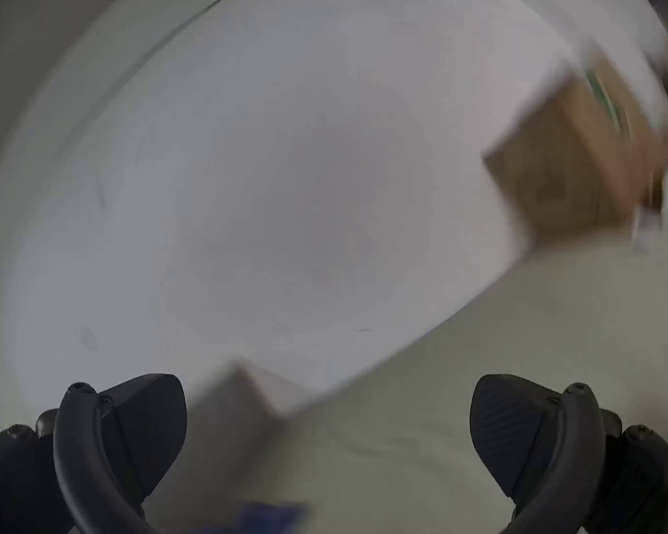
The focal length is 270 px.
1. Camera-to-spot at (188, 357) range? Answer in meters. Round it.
1.3 meters
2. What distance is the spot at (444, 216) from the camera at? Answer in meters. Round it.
1.2 meters
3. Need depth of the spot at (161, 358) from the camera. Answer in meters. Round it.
1.3 meters
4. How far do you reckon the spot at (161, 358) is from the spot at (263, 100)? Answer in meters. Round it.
1.6 meters
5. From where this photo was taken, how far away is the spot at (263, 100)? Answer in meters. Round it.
1.3 meters
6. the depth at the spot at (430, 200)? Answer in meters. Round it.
1.2 meters
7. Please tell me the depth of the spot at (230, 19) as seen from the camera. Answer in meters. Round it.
1.3 meters
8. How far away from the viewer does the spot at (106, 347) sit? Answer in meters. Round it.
1.3 meters
